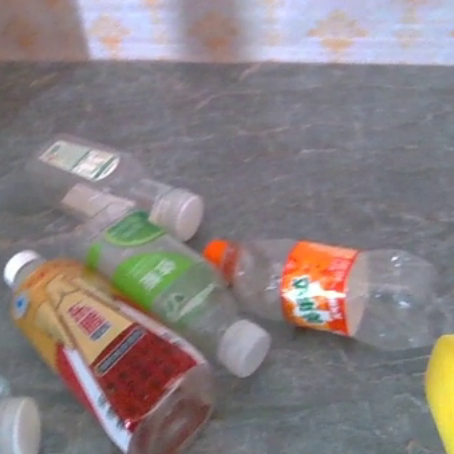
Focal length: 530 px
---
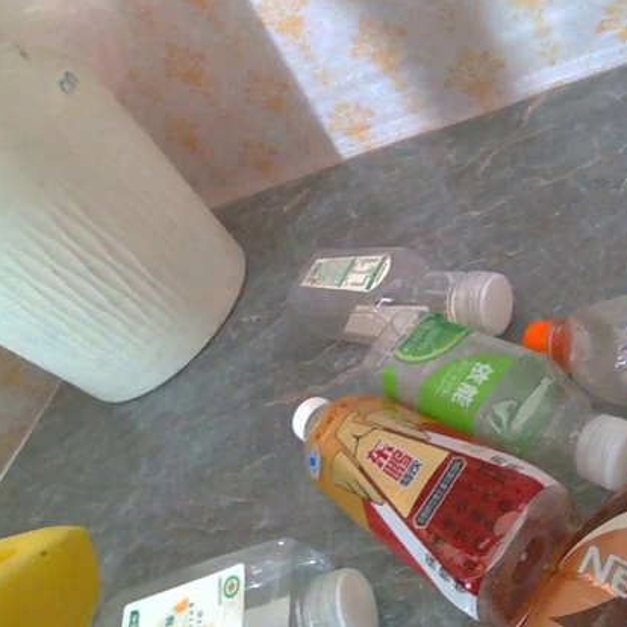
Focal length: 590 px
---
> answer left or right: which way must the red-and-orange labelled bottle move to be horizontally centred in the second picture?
Left
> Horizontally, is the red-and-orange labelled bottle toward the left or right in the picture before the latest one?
Left
